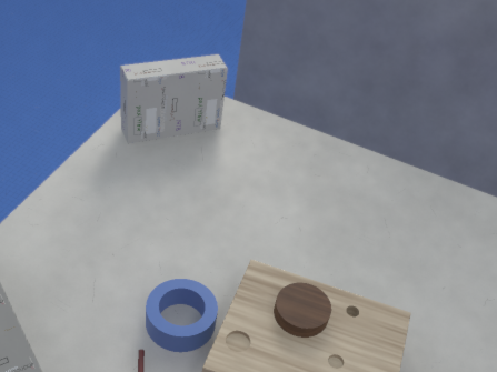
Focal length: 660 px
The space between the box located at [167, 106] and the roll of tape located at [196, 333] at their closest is 17.4 centimeters.
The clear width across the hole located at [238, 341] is 1.7 centimeters.
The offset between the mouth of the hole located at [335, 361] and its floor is 0.3 centimeters.
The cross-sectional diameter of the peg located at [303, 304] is 3.8 centimeters.
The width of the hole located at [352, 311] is 0.9 centimeters.
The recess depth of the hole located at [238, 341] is 0.3 centimeters.
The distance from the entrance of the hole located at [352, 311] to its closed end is 1.0 centimeters.
